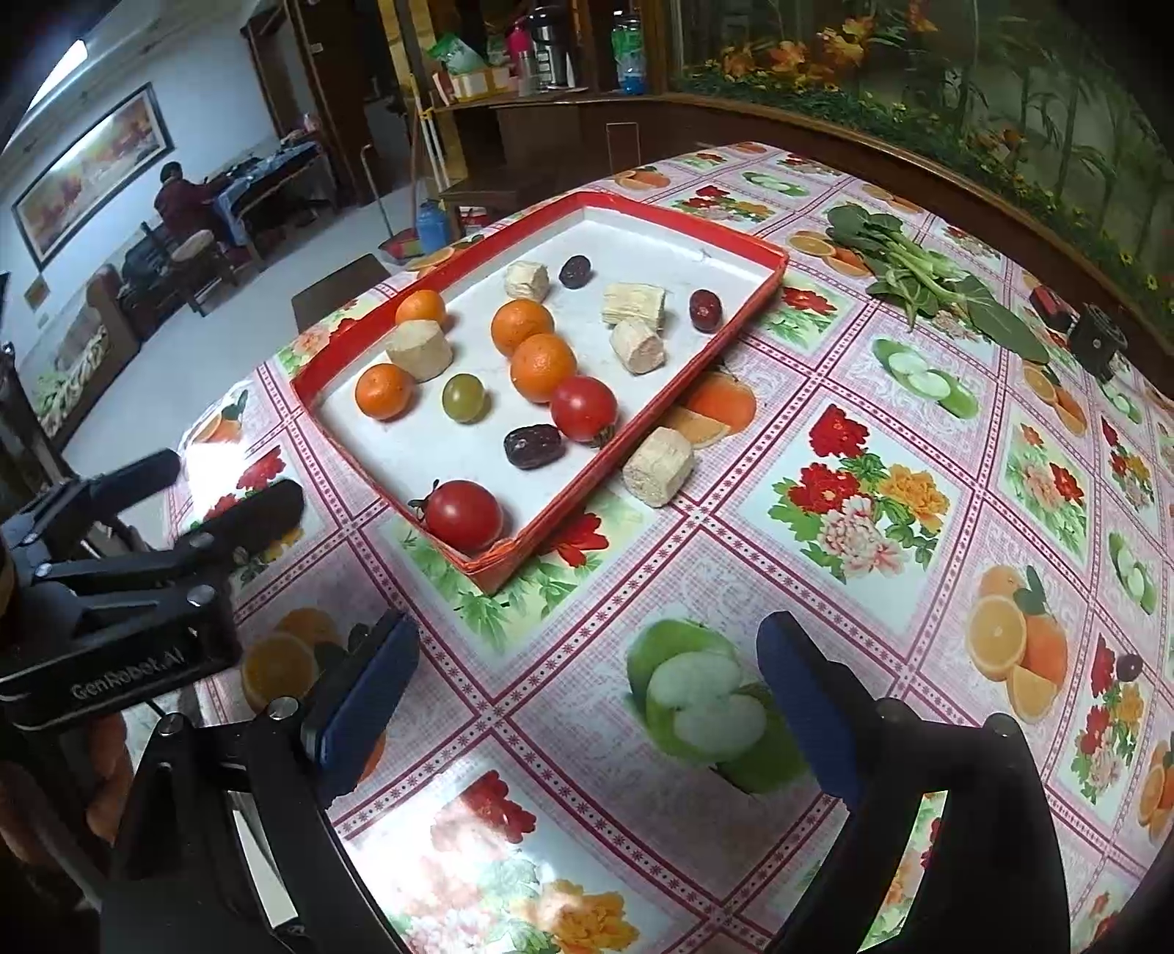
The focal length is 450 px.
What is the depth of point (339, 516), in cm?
21.5
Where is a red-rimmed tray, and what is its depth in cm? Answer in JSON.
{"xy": [665, 401], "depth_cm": 20.3}
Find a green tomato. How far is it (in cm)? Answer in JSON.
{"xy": [464, 397], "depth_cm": 22.5}
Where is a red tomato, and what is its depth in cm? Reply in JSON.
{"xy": [584, 408], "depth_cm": 20.5}
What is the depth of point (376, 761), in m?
0.146
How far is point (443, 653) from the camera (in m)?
0.173
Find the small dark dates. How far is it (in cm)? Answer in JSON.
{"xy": [533, 445], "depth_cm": 20.8}
